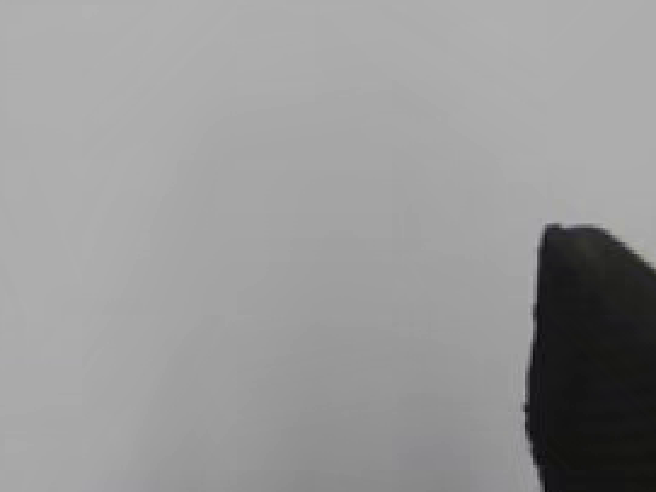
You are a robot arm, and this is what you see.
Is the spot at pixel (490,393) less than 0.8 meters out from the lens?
yes
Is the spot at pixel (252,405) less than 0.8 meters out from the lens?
yes
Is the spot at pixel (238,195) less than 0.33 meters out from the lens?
no
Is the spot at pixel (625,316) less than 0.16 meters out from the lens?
yes
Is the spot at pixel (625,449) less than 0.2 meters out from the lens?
yes
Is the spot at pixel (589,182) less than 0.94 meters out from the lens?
yes
